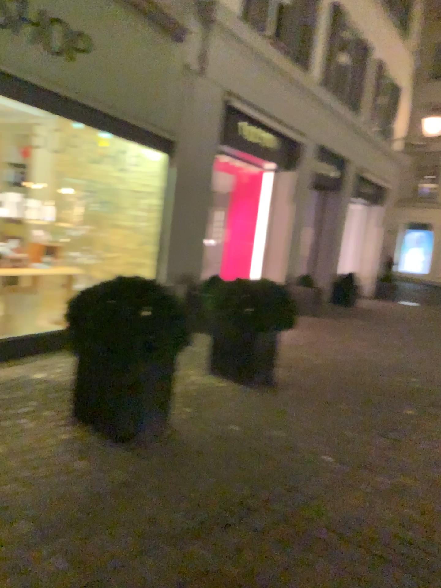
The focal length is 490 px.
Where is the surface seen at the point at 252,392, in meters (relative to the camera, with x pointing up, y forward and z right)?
(-0.90, 4.23, 0.28)

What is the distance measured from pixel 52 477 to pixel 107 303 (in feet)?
3.44

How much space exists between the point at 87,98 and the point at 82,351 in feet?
8.15

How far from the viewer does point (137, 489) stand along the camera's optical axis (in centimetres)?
255

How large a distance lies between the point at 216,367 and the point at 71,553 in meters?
2.76

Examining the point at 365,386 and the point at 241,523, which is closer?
the point at 241,523

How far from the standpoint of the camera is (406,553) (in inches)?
89.1

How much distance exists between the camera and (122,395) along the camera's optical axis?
3.14m

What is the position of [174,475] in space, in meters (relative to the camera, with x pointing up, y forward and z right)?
(-1.04, 2.73, -0.25)

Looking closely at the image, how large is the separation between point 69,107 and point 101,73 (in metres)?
0.53

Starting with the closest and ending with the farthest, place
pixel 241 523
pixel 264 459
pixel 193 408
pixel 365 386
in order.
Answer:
pixel 241 523 → pixel 264 459 → pixel 193 408 → pixel 365 386

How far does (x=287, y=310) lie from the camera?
175 inches

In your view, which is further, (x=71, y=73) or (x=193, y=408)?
(x=71, y=73)

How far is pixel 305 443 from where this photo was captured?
3.36m

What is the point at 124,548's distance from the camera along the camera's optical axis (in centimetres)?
211

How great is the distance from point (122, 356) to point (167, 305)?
42 centimetres

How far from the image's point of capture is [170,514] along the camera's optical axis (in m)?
2.38

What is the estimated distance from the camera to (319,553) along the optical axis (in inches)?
86.9

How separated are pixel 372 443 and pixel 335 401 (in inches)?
29.6

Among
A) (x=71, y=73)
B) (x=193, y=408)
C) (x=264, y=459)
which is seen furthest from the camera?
(x=71, y=73)

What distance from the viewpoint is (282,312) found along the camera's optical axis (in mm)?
4418

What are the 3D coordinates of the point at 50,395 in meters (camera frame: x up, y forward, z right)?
(-0.78, 3.56, -1.22)

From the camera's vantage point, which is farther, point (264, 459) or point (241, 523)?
point (264, 459)
